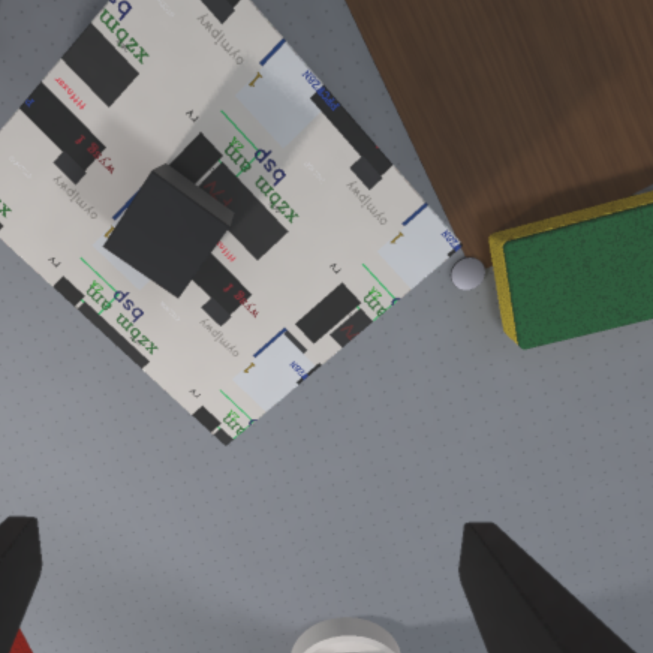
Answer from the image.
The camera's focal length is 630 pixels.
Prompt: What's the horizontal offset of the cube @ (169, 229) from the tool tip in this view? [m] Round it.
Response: Left: 0.03 m

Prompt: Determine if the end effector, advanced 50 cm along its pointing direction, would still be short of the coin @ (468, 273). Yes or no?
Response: No

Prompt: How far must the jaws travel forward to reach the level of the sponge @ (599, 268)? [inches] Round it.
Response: About 11 in

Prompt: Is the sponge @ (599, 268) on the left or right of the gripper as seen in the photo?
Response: Right

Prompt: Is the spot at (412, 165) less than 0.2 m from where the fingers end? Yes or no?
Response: No

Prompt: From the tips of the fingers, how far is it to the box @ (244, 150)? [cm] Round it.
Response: About 22 cm

